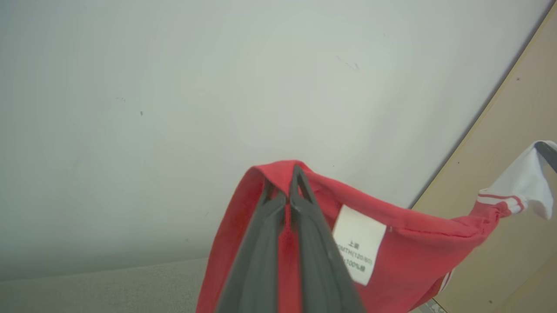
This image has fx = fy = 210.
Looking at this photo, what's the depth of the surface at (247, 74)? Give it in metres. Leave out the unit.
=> 0.442
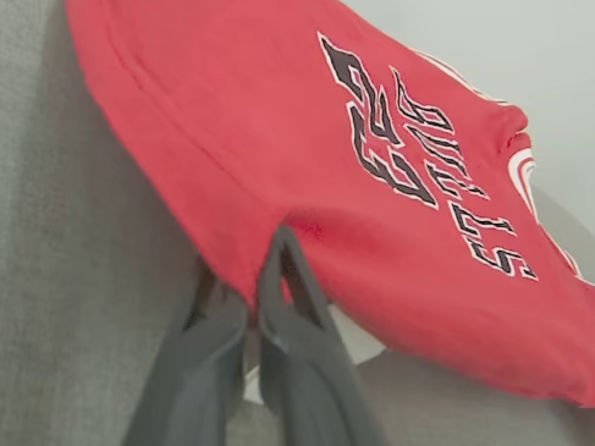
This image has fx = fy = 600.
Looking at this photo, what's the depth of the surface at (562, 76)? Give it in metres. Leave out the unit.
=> 0.748
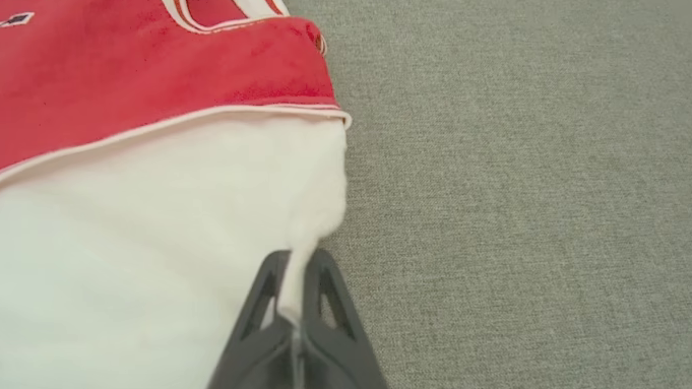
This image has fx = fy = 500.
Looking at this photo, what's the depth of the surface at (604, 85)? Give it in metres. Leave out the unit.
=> 0.270
